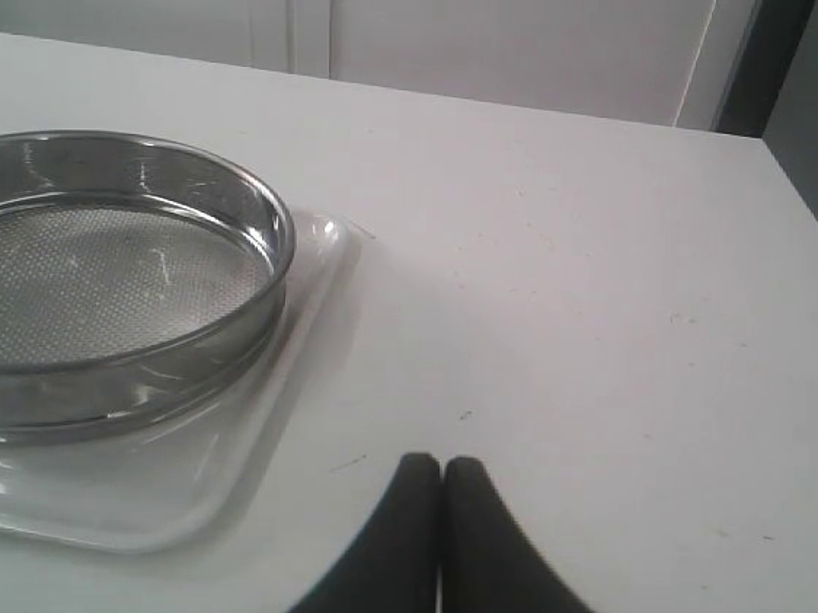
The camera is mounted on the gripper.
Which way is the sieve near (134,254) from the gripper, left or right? Left.
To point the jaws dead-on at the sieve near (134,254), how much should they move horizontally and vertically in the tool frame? Left 17.0 cm / down 3.5 cm.
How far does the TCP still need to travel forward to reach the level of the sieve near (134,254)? 29.6 cm.
